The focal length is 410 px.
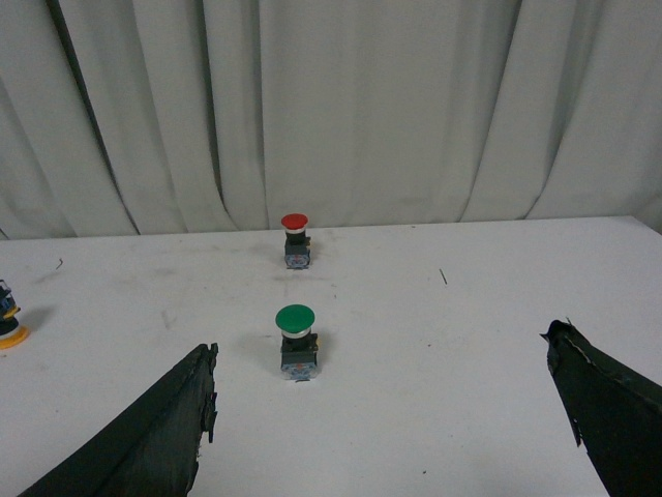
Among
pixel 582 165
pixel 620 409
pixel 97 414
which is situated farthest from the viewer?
pixel 582 165

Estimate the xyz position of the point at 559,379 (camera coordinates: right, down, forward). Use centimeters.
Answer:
(5.4, 3.0, 9.7)

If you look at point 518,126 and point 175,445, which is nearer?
point 175,445

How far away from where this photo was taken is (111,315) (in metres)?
0.531

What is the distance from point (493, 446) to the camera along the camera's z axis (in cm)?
35.8

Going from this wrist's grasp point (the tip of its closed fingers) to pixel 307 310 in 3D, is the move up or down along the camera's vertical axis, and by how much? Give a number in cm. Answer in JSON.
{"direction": "down", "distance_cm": 3.4}

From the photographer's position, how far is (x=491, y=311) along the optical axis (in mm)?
516

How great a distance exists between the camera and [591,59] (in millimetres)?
550

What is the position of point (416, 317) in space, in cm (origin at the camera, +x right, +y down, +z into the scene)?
(10.4, 7.9, 51.0)

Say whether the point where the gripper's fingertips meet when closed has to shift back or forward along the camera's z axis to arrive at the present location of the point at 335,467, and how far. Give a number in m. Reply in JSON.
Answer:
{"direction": "forward", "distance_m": 0.246}

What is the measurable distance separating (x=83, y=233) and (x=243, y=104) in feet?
1.250

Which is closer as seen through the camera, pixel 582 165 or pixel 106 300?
pixel 106 300

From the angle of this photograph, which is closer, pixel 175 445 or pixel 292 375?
pixel 175 445

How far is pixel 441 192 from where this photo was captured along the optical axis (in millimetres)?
677

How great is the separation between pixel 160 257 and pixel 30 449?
329 millimetres

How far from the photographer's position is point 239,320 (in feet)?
1.686

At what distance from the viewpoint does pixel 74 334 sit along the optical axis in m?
0.500

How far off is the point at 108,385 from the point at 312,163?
1.320 ft

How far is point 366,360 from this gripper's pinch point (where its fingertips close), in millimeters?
362

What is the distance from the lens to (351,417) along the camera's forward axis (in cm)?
38.7

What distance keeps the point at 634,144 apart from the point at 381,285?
17.95 inches

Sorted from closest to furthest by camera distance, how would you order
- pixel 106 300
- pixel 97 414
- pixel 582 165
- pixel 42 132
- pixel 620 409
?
pixel 620 409
pixel 97 414
pixel 106 300
pixel 42 132
pixel 582 165

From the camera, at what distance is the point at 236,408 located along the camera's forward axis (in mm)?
401

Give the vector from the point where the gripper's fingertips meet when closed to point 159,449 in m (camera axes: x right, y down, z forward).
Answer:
(-0.039, 0.013, -0.026)

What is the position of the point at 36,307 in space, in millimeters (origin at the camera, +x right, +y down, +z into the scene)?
(-399, 73, 551)

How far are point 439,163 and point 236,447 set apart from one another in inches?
19.22

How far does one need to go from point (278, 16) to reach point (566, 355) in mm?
541
